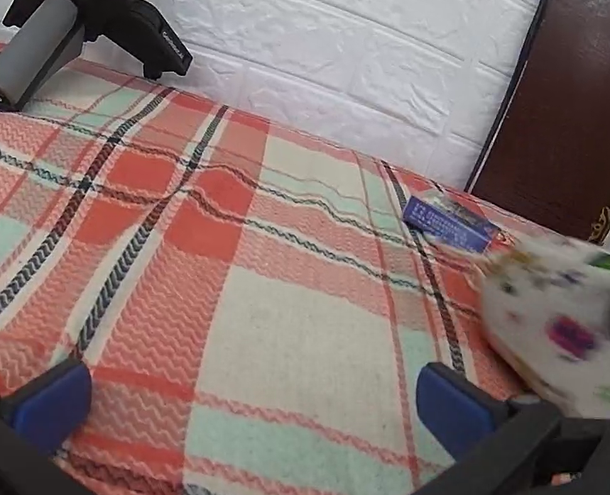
> closer to camera: the point at (268, 488) or the point at (380, 119)? Answer in JSON.
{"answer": "point at (268, 488)"}
> How far from the camera would you say the point at (543, 80) is, in centimetres? Answer in JSON.
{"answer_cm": 44.8}
> I want to know how far the point at (55, 401) is from the camera. Give it in centimetres. Answer in JSON.
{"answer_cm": 10.5}
> Length of the straight line joining the point at (380, 119) and the point at (55, 401), in centimetres? Answer in JSON.
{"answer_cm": 42.8}
> What's the distance to the point at (165, 442) from the camera position, in centimetres? Answer in JSON.
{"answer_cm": 13.5}
